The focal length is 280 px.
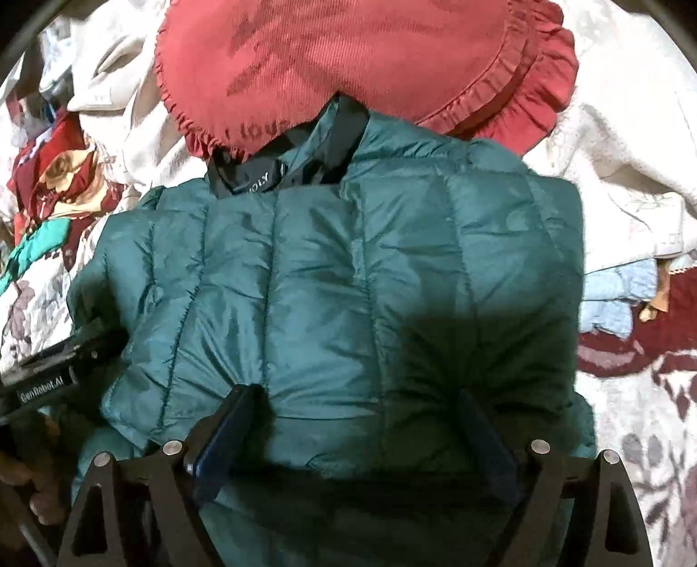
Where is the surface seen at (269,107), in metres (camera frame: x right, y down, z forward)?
(-0.066, -0.152, 0.200)

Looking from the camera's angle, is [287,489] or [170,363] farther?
[170,363]

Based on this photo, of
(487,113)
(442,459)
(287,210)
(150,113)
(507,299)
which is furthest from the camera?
(150,113)

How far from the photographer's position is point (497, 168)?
17.3 cm

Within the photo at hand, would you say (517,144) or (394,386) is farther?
(517,144)

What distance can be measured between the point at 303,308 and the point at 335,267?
0.085 feet

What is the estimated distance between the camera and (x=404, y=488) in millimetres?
82

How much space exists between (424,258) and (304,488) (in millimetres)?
112

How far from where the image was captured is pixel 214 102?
204mm

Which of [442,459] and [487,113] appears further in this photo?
[487,113]

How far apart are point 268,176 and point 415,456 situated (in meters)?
0.23

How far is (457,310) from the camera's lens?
0.11 meters

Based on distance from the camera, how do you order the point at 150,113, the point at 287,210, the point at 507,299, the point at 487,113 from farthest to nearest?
1. the point at 150,113
2. the point at 487,113
3. the point at 287,210
4. the point at 507,299

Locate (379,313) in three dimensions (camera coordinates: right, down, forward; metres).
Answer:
(0.013, 0.013, 0.117)

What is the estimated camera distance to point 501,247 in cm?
12.3

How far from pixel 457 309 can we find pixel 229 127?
25.4cm

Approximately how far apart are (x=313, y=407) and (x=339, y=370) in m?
0.02

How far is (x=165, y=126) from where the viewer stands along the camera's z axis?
0.940 feet

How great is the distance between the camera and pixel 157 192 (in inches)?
10.85

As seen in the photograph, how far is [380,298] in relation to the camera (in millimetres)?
120

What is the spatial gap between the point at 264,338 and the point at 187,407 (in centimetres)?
5.2

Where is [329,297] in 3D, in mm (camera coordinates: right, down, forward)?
(-8, 6, 122)

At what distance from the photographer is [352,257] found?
136 millimetres
